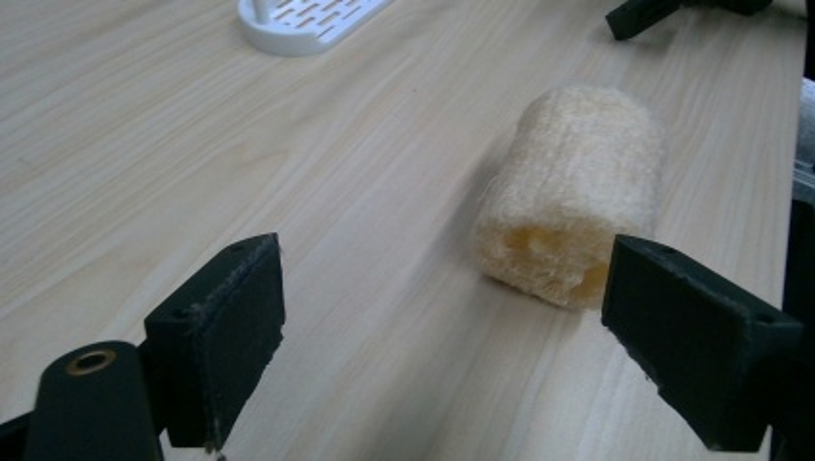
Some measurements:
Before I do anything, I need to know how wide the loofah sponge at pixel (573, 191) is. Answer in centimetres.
5.5
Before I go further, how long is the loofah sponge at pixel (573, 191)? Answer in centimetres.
8.6
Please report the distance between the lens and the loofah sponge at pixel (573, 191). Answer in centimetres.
13.6
